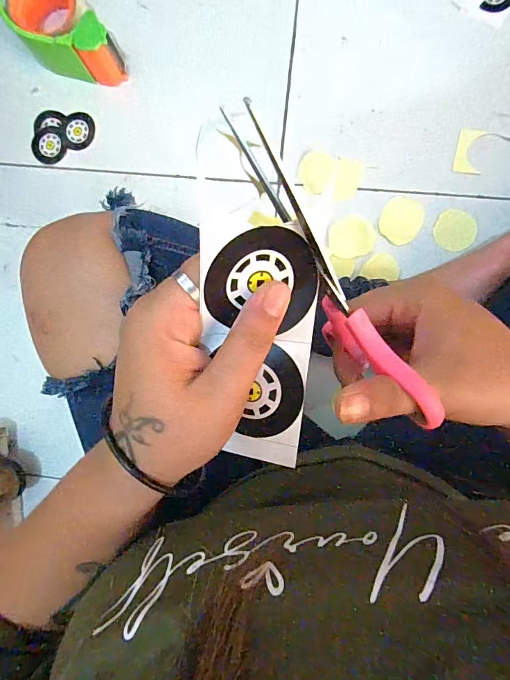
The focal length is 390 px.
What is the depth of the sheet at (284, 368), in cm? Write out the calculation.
Opposite edges: (254, 210), (254, 458)
True span ≈ 10.8 cm
Span in pixels = 458 - 210 = 248 px
Depth = focal length * true span / span in pixels = 390 * 10.8 / 248 = 17.0 cm
